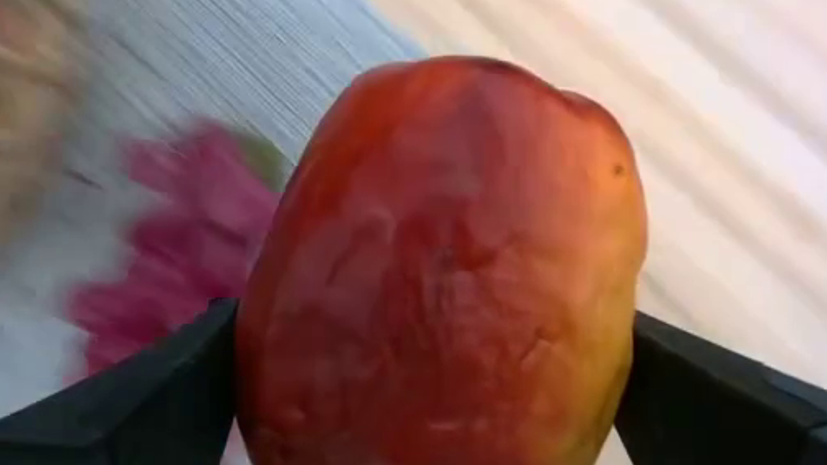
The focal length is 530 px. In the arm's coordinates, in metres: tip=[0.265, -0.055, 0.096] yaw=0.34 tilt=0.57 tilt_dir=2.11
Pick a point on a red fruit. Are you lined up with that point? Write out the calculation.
Red fruit: at (445, 285)
Going straight down, the gripper lands at: (425, 319)
Gap right in the image: about 0.004 m
Gap up in the image: about 0.004 m
Image right, in the arm's axes = (cos(yaw), sin(yaw)) = (cos(0.34), sin(0.34)) = (0.943, 0.333)
Image up, in the arm's axes = (-sin(yaw), cos(yaw)) = (-0.333, 0.943)
Move = gap right * image right + gap up * image up = 0.004 * (0.943, 0.333) + 0.004 * (-0.333, 0.943) = (0.002, 0.005) m
Goal = tip + move = (0.265, -0.055) + (0.002, 0.005) = (0.267, -0.050) m
Length of the move = sqrt(0.002^2 + 0.005^2) = 0.005 m
Lined up (within 0.02 m)? 0.005 < 0.02, so yes
